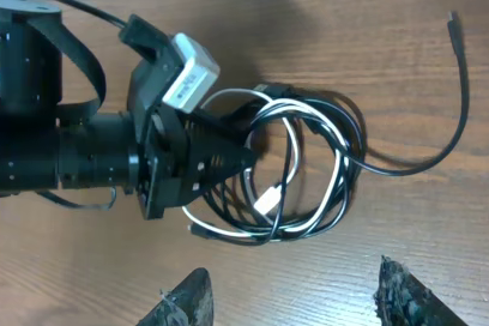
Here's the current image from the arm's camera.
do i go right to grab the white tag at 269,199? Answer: no
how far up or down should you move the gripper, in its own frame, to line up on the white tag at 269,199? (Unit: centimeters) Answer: 10.2 cm down.
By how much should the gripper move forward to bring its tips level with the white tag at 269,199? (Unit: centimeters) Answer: Approx. 23.5 cm.
